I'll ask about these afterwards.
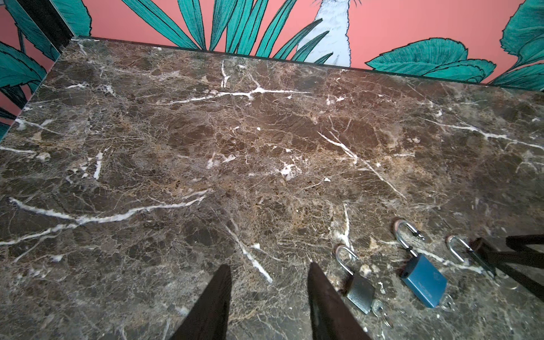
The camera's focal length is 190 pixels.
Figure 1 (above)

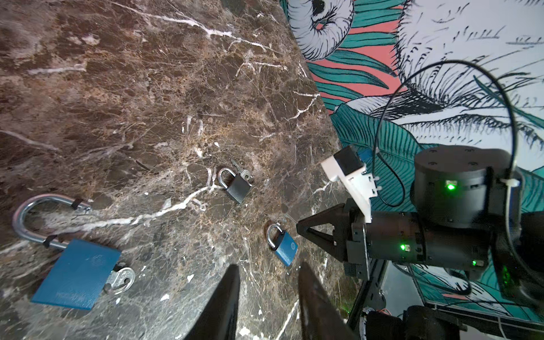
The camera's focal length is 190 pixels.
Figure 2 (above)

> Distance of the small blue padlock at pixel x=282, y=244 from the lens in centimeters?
29.8 cm
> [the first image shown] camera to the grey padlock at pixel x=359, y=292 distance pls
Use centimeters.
22.5 cm
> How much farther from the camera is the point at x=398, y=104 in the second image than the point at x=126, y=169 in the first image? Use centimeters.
21.5 cm
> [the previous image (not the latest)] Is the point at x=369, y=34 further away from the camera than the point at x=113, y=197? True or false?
True
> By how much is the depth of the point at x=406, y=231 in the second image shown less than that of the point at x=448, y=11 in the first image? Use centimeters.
16.0 cm
